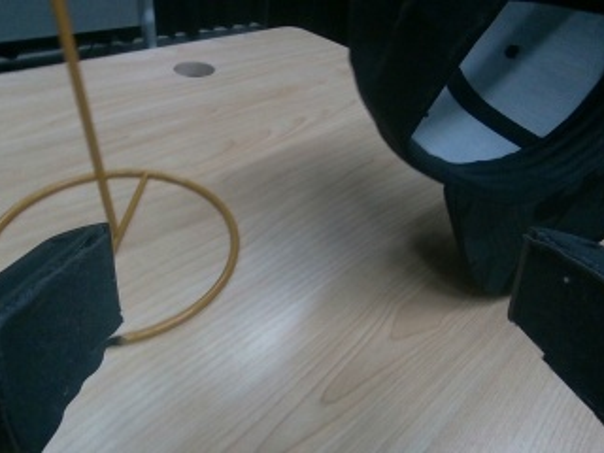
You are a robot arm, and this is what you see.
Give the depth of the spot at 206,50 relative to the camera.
55.4 centimeters.

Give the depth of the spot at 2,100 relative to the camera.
38.3 centimeters.

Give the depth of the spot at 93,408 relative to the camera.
18.4 centimeters.

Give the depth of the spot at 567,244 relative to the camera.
8.4 centimeters.

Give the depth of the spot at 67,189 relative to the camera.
29.7 centimeters.

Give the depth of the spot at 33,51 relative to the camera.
182.9 centimeters.

